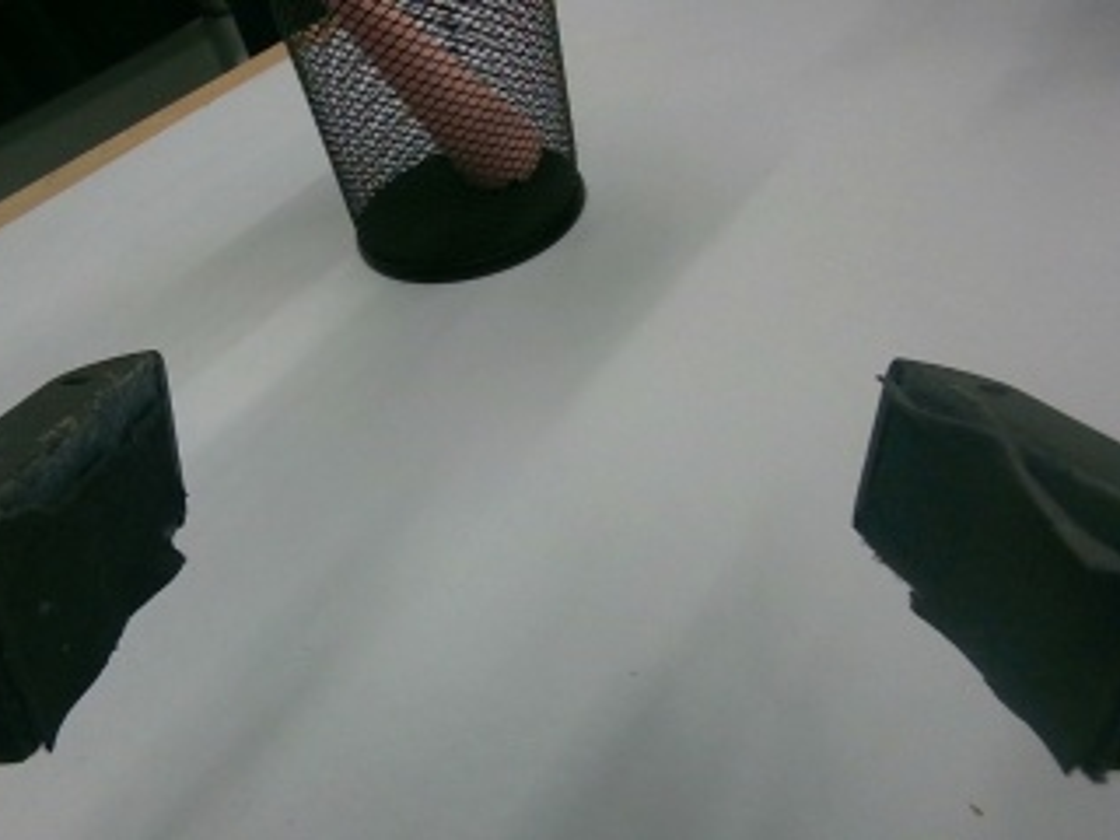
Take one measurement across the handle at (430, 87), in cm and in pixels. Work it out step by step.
True size ~ 2.1 cm
Opposite edges: (406, 108), (463, 61)
Apparent size = sqrt((463 - 406)**2 + (108 - 61)**2) = 74 px
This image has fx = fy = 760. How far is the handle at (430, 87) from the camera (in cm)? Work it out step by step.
Distance = focal length * true size / apparent size = 760 * 2.1 / 74 = 21.6 cm
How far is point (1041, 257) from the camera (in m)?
0.197
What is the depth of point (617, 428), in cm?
18.8
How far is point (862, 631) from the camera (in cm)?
13.9
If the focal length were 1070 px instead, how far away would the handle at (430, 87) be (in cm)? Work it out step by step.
Distance = focal length * true size / apparent size = 1070 * 2.1 / 74 = 30.4 cm
